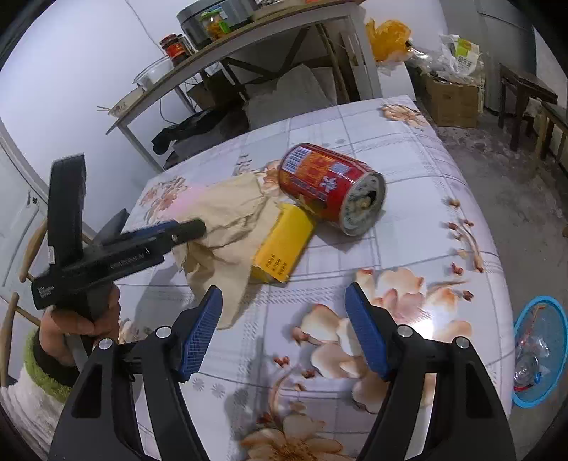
is the red can at pixel 328,183 thinner than 20 mm across
(Y/N)
Answer:
N
